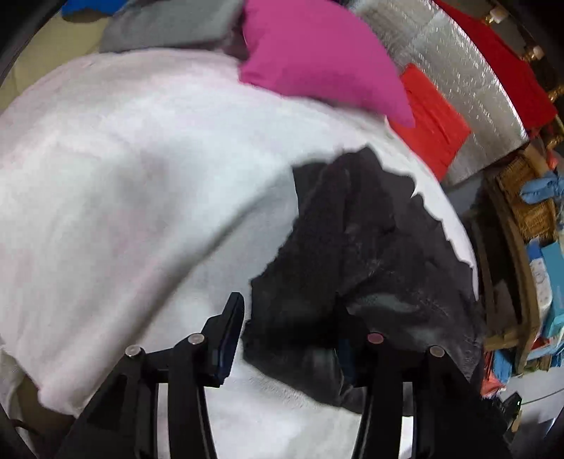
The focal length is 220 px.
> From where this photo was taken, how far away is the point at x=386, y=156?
39.7 cm
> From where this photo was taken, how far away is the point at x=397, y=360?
6.2 cm
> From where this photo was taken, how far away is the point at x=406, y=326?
14.0 cm
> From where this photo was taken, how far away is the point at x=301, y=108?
29.8 cm
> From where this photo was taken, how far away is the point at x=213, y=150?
19.1 cm
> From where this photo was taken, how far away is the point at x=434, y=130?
57.4 cm
